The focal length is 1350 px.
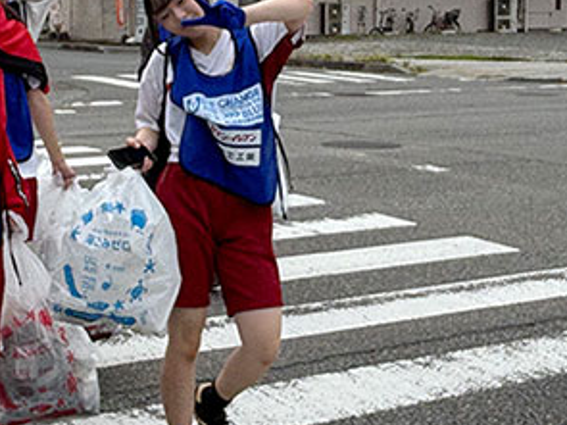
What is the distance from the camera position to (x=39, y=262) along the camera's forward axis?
462 cm

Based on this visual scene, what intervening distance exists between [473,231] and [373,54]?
23558mm

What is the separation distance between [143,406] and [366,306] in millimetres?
2034

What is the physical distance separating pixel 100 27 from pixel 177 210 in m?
45.0

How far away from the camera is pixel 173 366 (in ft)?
14.3

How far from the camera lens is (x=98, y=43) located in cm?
4488

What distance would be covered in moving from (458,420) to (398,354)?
38.8 inches

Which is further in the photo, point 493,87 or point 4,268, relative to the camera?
point 493,87

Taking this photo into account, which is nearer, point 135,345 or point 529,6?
point 135,345

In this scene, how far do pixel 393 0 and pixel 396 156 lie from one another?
33.4 metres

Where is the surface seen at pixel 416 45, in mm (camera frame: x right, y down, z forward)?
(3691, -4654, 37346)

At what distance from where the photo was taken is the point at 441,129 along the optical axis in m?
15.9

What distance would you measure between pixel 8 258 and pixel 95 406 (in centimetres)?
100

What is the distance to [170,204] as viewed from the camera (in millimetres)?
4287

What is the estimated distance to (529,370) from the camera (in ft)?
19.5

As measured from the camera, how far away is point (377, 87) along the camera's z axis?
23.5 meters

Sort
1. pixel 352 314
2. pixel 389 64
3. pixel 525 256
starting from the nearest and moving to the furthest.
1. pixel 352 314
2. pixel 525 256
3. pixel 389 64

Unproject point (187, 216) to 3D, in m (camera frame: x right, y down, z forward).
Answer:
(-0.30, 0.01, 4.25)

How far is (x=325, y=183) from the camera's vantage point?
37.8 feet

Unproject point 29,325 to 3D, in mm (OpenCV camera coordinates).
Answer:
(-893, 399, 4772)

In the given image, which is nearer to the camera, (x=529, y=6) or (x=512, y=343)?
(x=512, y=343)

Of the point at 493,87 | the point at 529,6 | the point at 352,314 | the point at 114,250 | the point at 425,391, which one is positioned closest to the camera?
the point at 114,250

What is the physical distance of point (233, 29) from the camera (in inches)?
166
